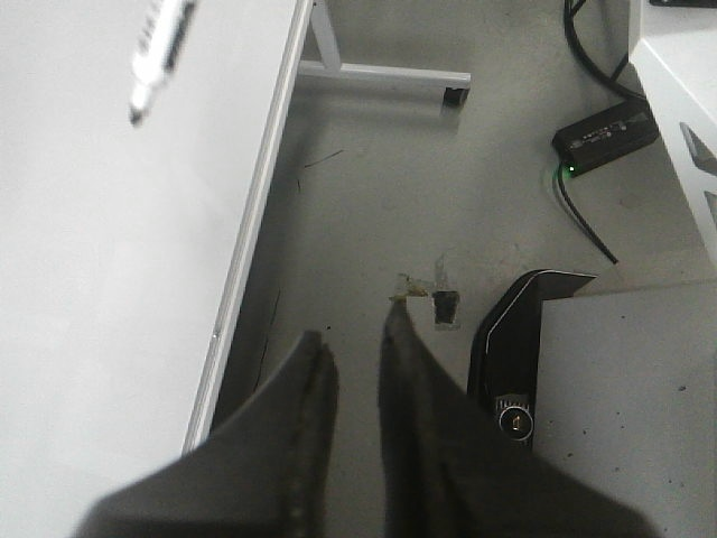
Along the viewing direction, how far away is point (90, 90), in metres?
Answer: Roughly 0.340 metres
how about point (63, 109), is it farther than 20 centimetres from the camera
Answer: Yes
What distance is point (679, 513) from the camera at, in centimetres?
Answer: Roughly 45.5 centimetres
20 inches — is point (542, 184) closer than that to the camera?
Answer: No
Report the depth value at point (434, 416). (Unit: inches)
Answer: Roughly 3.3 inches
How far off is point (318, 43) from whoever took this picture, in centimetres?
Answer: Roughly 107.5 centimetres
